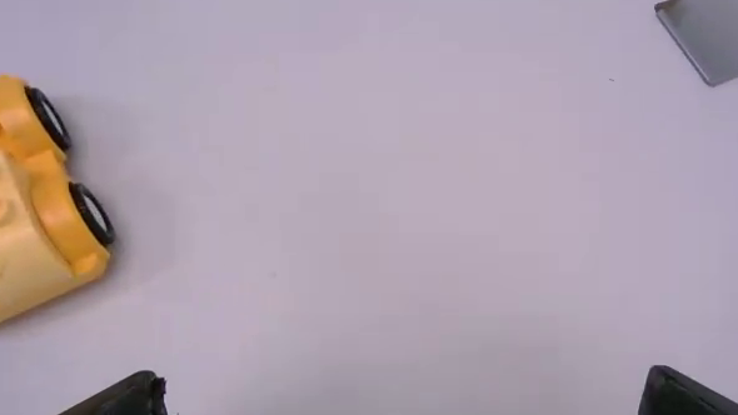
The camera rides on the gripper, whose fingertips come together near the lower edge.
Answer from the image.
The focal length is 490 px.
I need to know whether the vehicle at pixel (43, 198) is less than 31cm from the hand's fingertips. Yes.
